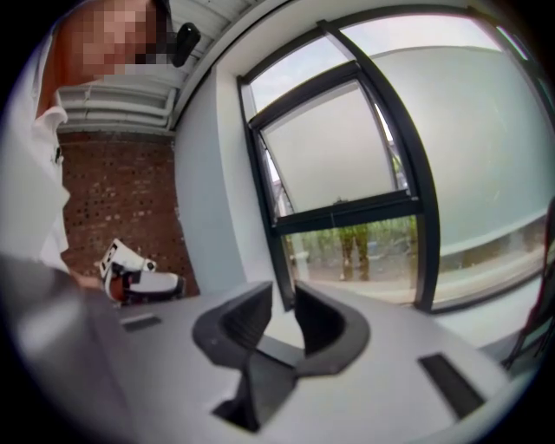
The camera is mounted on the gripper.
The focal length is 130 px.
1. How far away does point <260, 128> sit from the point where this was shot? Use a full sentence.
In camera coordinates, point <260, 128> has a depth of 35.5 inches.
2. How far away does point <277, 205> sit from the point where this was shot? Use a full sentence.
In camera coordinates, point <277, 205> has a depth of 39.0 inches.
3. How far away does point <182, 272> sit from the point where this was shot? Use a full sentence.
In camera coordinates, point <182, 272> has a depth of 50.0 inches.
4. How far away does point <258, 108> sit from the point where this was shot? Use a full sentence.
In camera coordinates, point <258, 108> has a depth of 39.8 inches.
5. How far away does point <165, 256> sit from the point where this was shot? Use a full sentence.
In camera coordinates, point <165, 256> has a depth of 45.8 inches.
6. How far away does point <173, 247> sit from the point where this was shot? Use a full sentence.
In camera coordinates, point <173, 247> has a depth of 49.2 inches.
7. Point <226, 199> — depth? Use a full sentence.
By my estimate, point <226, 199> is 27.6 inches from the camera.
